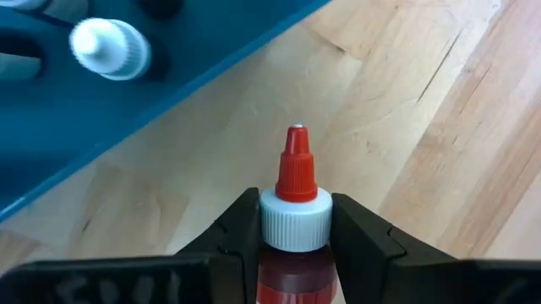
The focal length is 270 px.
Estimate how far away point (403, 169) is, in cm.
14.3
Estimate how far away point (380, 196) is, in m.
0.146
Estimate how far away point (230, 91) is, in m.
0.122
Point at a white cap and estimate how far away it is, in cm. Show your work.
Location: (112, 51)
Edge pixels: (72, 49), (150, 49)
Apparent span = 150 - 72 = 78 px
True span: about 2.2 cm
Depth = focal length * true span / apparent span = 270 * 2.2 / 78 = 7.6 cm
